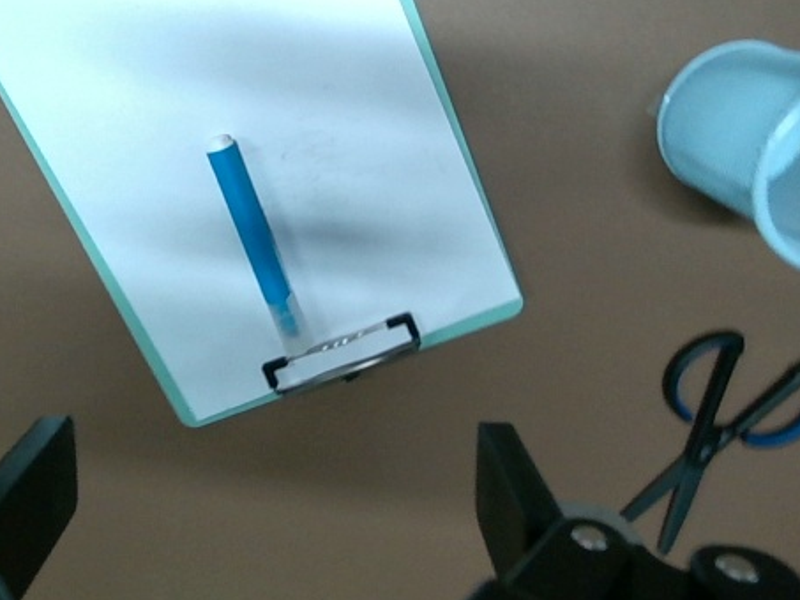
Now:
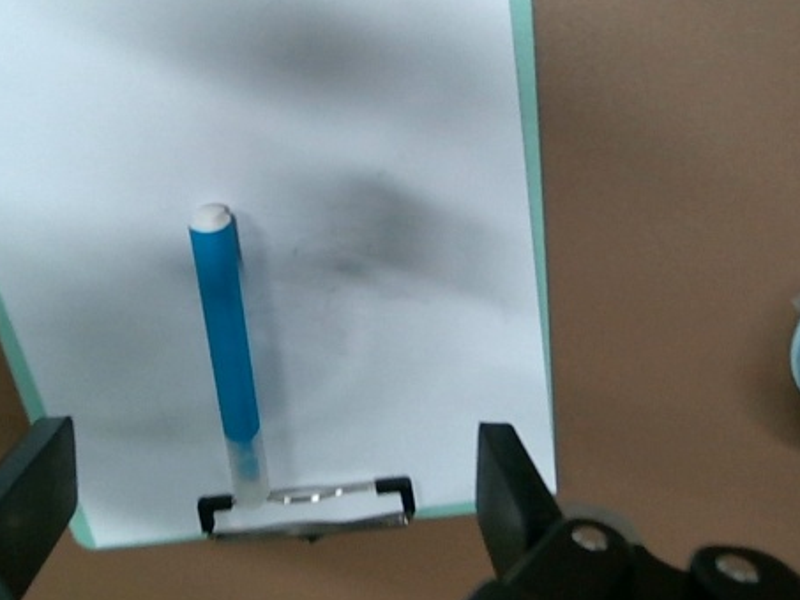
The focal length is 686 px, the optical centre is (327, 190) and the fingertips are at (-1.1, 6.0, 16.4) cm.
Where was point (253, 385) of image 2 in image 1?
[278, 259]
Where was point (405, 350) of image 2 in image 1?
[379, 212]
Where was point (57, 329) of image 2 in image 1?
[137, 251]
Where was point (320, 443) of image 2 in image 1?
[339, 299]
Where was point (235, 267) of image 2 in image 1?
[244, 174]
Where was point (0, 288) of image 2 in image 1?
[93, 235]
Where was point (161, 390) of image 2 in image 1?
[216, 283]
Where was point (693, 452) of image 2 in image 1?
[613, 246]
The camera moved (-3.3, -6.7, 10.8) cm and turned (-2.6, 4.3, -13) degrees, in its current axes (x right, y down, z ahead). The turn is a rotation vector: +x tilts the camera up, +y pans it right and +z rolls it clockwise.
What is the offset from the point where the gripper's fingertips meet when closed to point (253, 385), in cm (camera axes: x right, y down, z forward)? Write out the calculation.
In image 1: (278, 259)
Lens distortion: small
Corrected for the turn = (278, 259) rotated by (2.6, -4.3, 13) degrees = (216, 210)
Parallax in y = 210 − 385 = -175 px
Pixels from centre = 210 − 190 = 20 px
Depth = (focal length × move down − pixels from centre × move ahead) / parallax = (686 × (-6.7) − 20 × 10.8) / (-175) = (-4596.2 − 216) / (-175) = -4812.2 / (-175) = 27.5 cm
Right of the camera = (x − centre x) × depth / focal length = (253 − 327) × 27.5 / 686 = -3.0 cm
Down from the camera = (y − centre y) × depth / focal length = (385 − 190) × 27.5 / 686 = 7.8 cm
Offset = (right, down, depth) − fingertips = (-3.0, 7.8, 27.5) − (-1.1, 6.0, 16.4) = (-1.9, 1.8, 11.1) cm
Between the fingers? no
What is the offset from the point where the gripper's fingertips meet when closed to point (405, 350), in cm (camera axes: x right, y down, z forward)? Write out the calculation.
In image 1: (379, 212)
Lens distortion: small
Corrected for the turn = (379, 212) rotated by (2.6, -4.3, 13) degrees = (325, 186)
Parallax in y = 186 − 350 = -164 px
Pixels from centre = 186 − 190 = -4 px
Depth = (focal length × move down − pixels from centre × move ahead) / parallax = (686 × (-6.7) − (-4) × 10.8) / (-164) = (-4596.2 − (-43.2)) / (-164) = -4553 / (-164) = 27.8 cm
Right of the camera = (x − centre x) × depth / focal length = (405 − 327) × 27.8 / 686 = 3.2 cm
Down from the camera = (y − centre y) × depth / focal length = (350 − 190) × 27.8 / 686 = 6.5 cm
Offset = (right, down, depth) − fingertips = (3.2, 6.5, 27.8) − (-1.1, 6.0, 16.4) = (4.3, 0.5, 11.4) cm
Between the fingers? no
